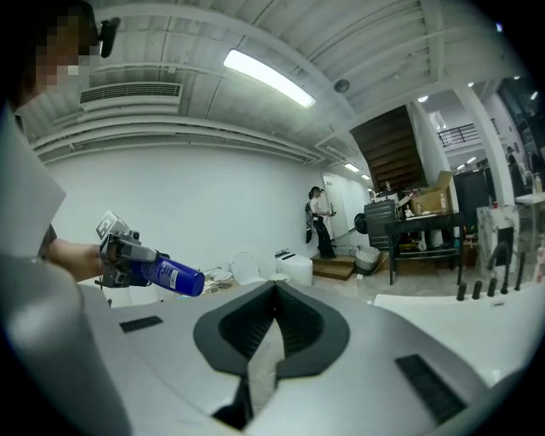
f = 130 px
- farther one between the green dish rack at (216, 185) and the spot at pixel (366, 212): No green dish rack in view
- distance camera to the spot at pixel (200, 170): 1.68 metres
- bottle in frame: 1
